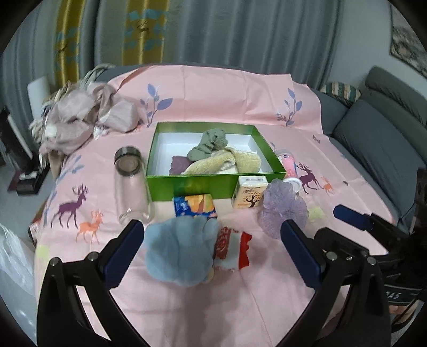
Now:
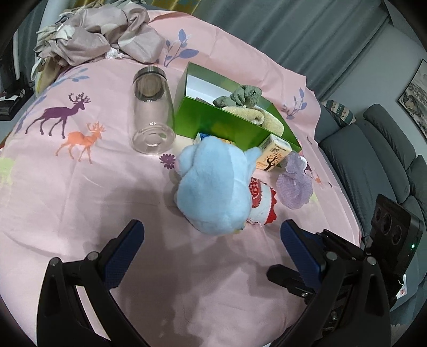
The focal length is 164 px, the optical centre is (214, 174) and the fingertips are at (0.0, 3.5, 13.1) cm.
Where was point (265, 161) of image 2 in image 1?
[245, 201]
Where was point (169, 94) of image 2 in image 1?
[144, 168]
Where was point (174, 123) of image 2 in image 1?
[153, 193]
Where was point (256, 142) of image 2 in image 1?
[233, 185]
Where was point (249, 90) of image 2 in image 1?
[212, 136]
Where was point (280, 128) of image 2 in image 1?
[255, 160]
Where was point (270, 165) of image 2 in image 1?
[253, 202]
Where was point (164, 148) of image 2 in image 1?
[146, 221]
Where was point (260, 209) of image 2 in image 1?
[229, 259]
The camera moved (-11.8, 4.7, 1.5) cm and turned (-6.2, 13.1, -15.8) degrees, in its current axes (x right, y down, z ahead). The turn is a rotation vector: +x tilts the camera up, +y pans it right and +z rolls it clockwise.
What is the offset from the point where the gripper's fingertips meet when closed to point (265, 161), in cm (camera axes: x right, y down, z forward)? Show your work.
In image 1: (245, 201)
Lens distortion: small
Corrected for the turn = (245, 201) rotated by (6.2, -13.1, 15.8) degrees = (202, 185)
Parallax in x = 202 − 265 = -63 px
Pixels from centre = 202 − 214 = -12 px
Depth = (focal length × move right − pixels from centre × move ahead) ÷ parallax = (164 × (-11.8) − (-12) × 1.5) ÷ (-63) = (-1935.2 − (-18)) ÷ (-63) = -1917.2 ÷ (-63) = 30.4 cm
Right of the camera ≈ 9.8 cm
Down from the camera ≈ -2.6 cm
Offset = (right, down, depth) − fingertips = (9.8, -2.6, 30.4) − (0.0, 3.5, 13.1) = (9.8, -6.1, 17.3) cm
Between the fingers? no
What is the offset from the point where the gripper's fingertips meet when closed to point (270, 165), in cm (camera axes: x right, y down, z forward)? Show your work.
In image 1: (253, 202)
Lens distortion: small
Corrected for the turn = (253, 202) rotated by (6.2, -13.1, 15.8) degrees = (209, 188)
Parallax in x = 209 − 270 = -61 px
Pixels from centre = 209 − 214 = -5 px
Depth = (focal length × move right − pixels from centre × move ahead) ÷ parallax = (164 × (-11.8) − (-5) × 1.5) ÷ (-61) = (-1935.2 − (-7.5)) ÷ (-61) = -1927.7 ÷ (-61) = 31.6 cm
Right of the camera ≈ 11.3 cm
Down from the camera ≈ -1.9 cm
Offset = (right, down, depth) − fingertips = (11.3, -1.9, 31.6) − (0.0, 3.5, 13.1) = (11.3, -5.4, 18.5) cm
Between the fingers? no
